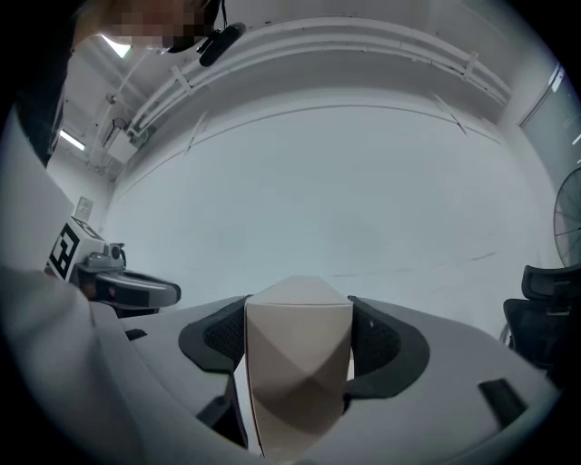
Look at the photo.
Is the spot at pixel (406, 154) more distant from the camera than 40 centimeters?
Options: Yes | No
Yes
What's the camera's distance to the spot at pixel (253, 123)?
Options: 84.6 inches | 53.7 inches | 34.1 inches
34.1 inches
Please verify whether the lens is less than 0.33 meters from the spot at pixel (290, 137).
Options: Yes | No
No
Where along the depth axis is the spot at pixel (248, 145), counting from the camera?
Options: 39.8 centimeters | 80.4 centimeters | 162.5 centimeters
80.4 centimeters
